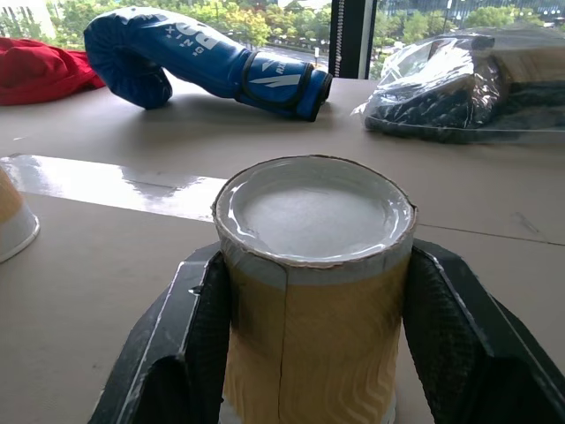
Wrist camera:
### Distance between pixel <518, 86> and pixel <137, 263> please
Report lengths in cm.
Just about 35.6 centimeters.

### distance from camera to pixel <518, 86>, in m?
Depth: 0.319 meters.

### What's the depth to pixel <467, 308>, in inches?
It's roughly 2.5 inches from the lens.

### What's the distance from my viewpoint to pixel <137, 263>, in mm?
Depth: 186 millimeters.

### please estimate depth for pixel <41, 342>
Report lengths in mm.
Estimated at 144 millimeters.

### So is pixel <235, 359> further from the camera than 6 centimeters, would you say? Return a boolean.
true

